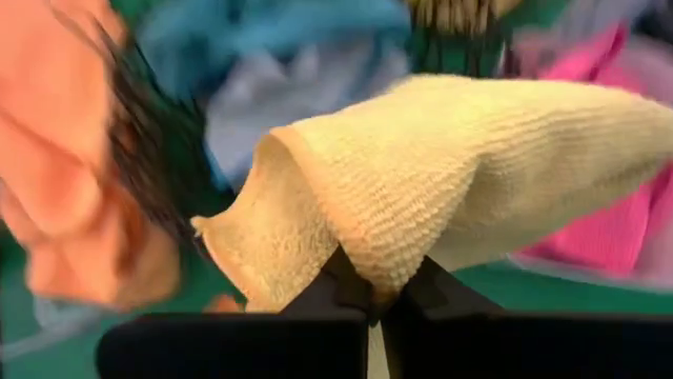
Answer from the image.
What's the 3D distance the spot at pixel (12, 296) to the spot at pixel (58, 310), in centimeters? -> 5.0 centimeters.
Compare the depth of the spot at pixel (83, 66) and the spot at pixel (58, 310). Which is farther? -> The spot at pixel (58, 310).
Depth of the spot at pixel (124, 94) minus depth of the spot at pixel (381, 151), in centimeters? -> 18.2 centimeters.
closer to camera: the spot at pixel (244, 205) or the spot at pixel (391, 67)? -> The spot at pixel (244, 205).
Please report the distance between the lens and the spot at pixel (12, 296). Use centimeters. -> 32.1 centimeters.
